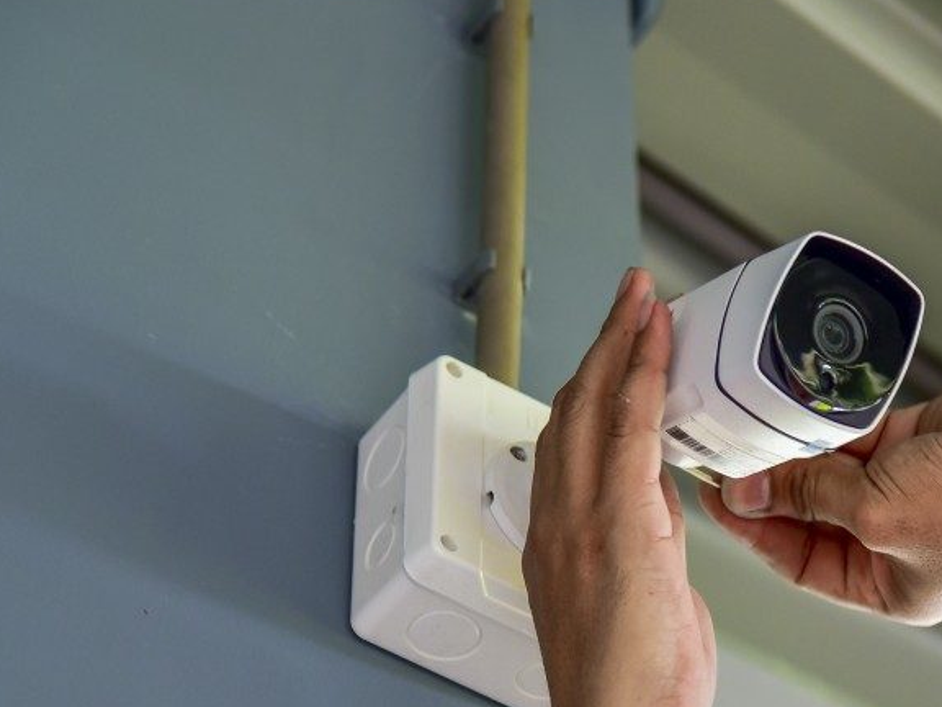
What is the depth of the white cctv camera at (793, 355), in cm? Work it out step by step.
Edges: (668, 306), (925, 306)
Real size ≈ 13.6 cm
Size in the image = 925 - 668 = 257 px
Focal length ≈ 1630 px
Depth = focal length * real size / size in the image = 1630 * 13.6 / 257 = 86.3 cm
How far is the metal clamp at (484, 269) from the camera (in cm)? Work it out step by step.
Edges: (450, 292), (528, 266)
Real size ≈ 5.7 cm
Size in the image = sqrt((528 - 450)^2 + (292 - 266)^2) = 82 px
Depth = focal length * real size / size in the image = 1630 * 5.7 / 82 = 113.3 cm
